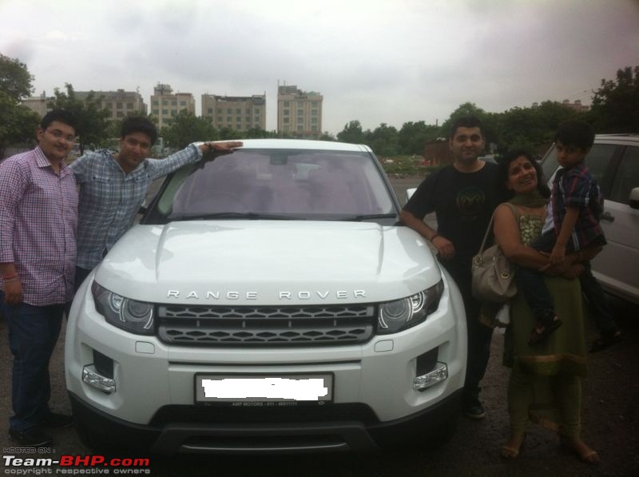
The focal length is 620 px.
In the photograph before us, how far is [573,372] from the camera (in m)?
3.01

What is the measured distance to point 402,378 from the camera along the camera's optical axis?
8.08 feet

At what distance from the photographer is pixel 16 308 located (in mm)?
3066

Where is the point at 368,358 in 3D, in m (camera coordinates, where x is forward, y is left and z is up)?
(2.42, -0.19, -0.47)

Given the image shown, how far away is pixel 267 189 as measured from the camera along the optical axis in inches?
146

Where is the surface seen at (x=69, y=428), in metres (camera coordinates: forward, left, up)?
(3.38, 1.37, -1.04)

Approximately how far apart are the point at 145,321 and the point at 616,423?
2723 millimetres

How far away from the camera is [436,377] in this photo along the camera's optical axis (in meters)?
2.60

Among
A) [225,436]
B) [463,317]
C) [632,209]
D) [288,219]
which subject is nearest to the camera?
[225,436]

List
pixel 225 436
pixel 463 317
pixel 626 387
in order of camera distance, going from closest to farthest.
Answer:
pixel 225 436 < pixel 463 317 < pixel 626 387

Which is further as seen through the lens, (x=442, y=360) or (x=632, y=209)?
(x=632, y=209)

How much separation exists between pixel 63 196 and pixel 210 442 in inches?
61.1

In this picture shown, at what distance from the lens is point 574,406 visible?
10.2ft

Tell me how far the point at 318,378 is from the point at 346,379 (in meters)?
0.11

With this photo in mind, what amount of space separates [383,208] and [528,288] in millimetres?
1055

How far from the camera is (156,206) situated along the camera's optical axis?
12.1ft

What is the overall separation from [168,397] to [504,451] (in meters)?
1.73

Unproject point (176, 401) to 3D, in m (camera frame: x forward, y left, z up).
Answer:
(2.38, 0.55, -0.63)

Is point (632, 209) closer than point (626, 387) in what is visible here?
No

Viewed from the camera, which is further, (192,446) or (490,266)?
(490,266)

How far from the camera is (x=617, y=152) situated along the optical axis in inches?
217

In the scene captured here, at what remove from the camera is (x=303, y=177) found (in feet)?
12.6

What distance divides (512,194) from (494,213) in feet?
1.51
